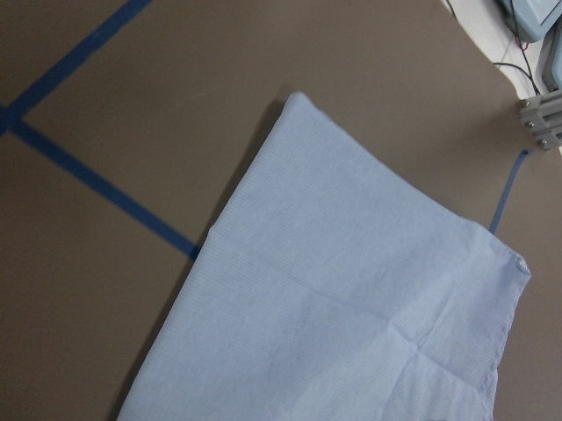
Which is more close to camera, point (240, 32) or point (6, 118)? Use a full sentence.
Of point (240, 32) and point (6, 118), nearest the camera position is point (6, 118).

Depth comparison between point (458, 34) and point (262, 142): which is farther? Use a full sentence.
Of point (458, 34) and point (262, 142), the one farther from the camera is point (458, 34).

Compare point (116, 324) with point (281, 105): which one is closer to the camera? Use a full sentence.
Between point (116, 324) and point (281, 105), the one more in the foreground is point (116, 324).

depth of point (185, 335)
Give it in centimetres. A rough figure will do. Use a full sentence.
The scene depth at point (185, 335) is 26 cm.

